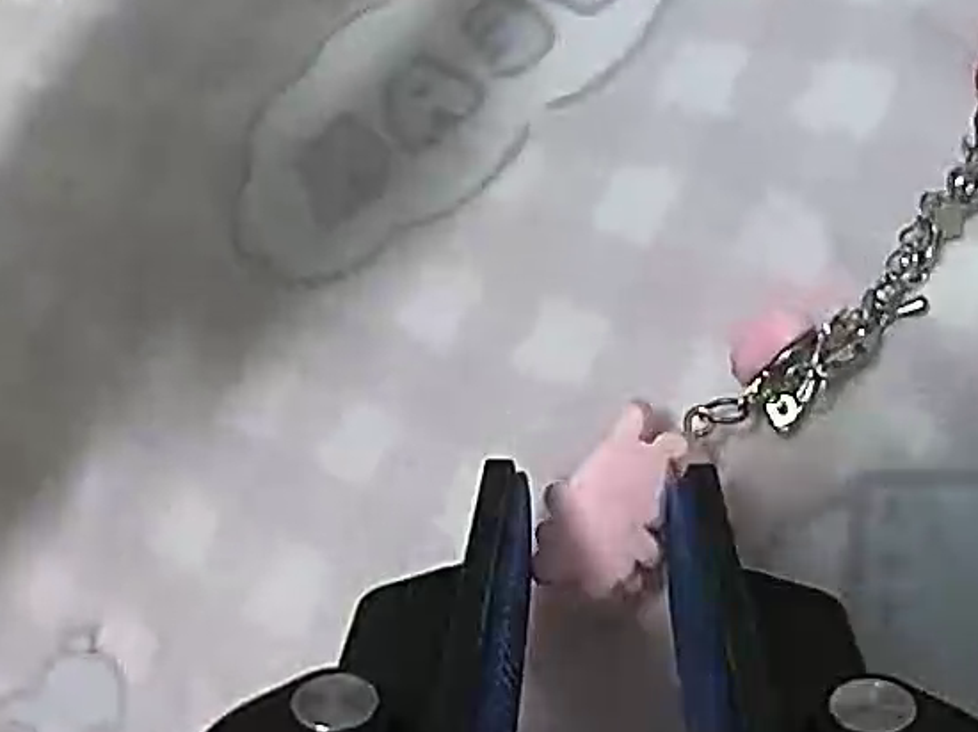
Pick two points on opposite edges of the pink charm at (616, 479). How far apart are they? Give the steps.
Real size ~ 2.6 cm
Endpoints: (582, 599), (639, 401)
Size in pixels = sqrt((639 - 582)**2 + (599 - 401)**2) = 206 px
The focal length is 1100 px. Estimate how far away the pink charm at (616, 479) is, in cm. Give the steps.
Distance from the camera = focal length * real size / size in pixels = 1100 * 2.6 / 206 = 13.9 cm
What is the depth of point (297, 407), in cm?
16.5
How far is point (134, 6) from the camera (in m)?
0.251
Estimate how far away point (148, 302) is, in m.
0.191
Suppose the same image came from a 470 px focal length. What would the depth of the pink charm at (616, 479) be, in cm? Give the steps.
Distance from the camera = focal length * real size / size in pixels = 470 * 2.6 / 206 = 5.9 cm
